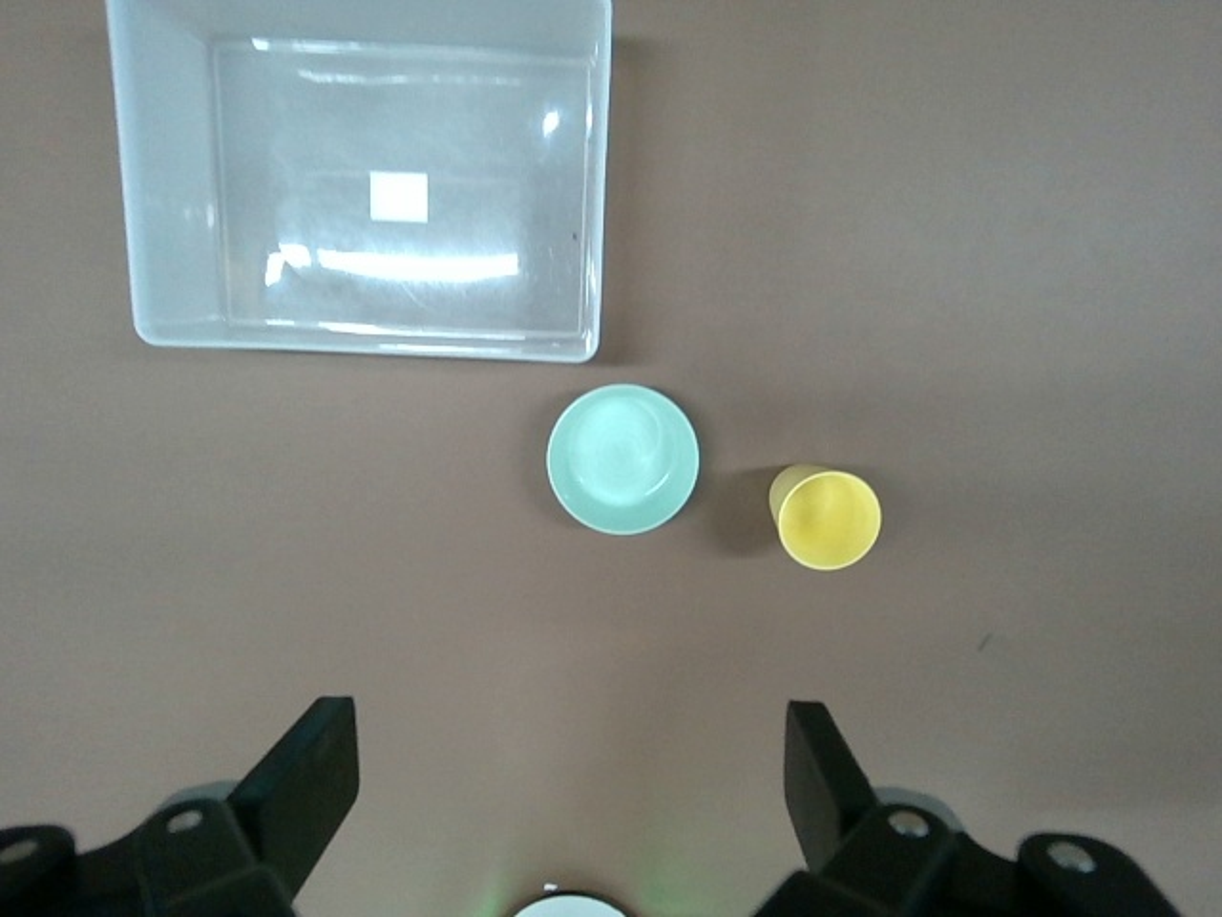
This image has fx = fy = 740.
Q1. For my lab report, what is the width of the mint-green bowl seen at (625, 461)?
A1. about 12.3 centimeters

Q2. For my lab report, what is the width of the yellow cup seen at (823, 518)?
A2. about 8.3 centimeters

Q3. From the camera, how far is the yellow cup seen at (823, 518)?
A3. about 59.6 centimeters

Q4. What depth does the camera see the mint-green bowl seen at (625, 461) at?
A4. about 62.6 centimeters

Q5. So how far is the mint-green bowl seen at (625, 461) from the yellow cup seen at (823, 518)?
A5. about 16.9 centimeters

